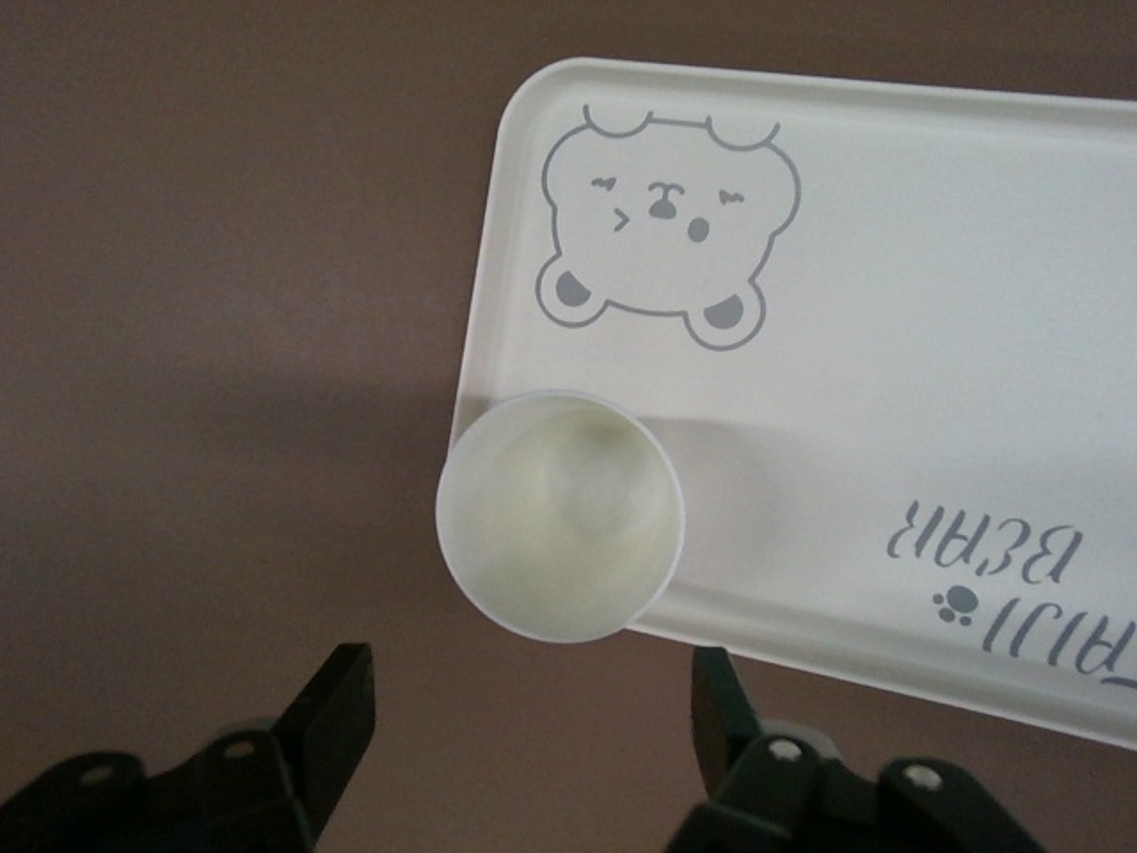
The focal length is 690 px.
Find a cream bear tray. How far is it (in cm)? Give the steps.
Location: (855, 292)
Edges: (789, 665), (835, 80)
Size in pixels = sqrt((835 - 789)**2 + (665 - 80)**2) = 587 px
Physical size ~ 22.1 cm
Distance = focal length * physical size / size in pixels = 690 * 22.1 / 587 = 26.0 cm
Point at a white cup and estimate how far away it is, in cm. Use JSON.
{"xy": [558, 510], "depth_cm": 29.1}
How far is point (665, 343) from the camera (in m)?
0.279
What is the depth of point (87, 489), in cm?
34.6
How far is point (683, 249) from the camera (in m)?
0.275
